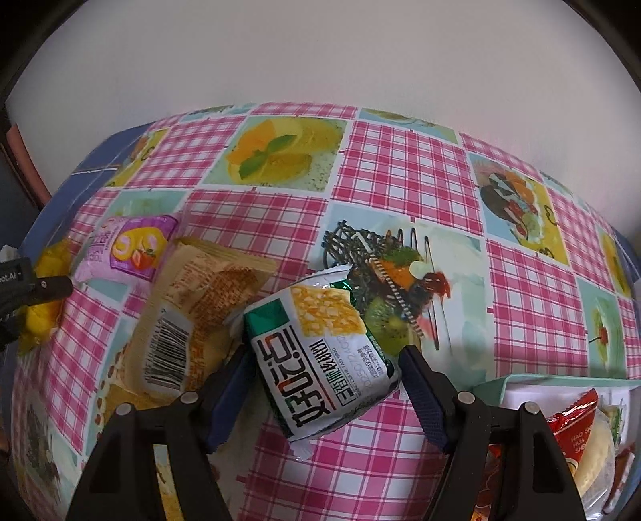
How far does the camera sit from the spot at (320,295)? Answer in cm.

Around 10.8 cm

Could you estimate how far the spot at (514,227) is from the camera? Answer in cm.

Around 16.6 cm

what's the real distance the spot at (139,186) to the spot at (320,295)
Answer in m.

Around 0.245 m

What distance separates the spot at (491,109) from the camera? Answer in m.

Around 0.189 m

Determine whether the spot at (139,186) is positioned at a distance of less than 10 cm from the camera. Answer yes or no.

No

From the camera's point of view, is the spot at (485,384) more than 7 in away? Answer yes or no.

No

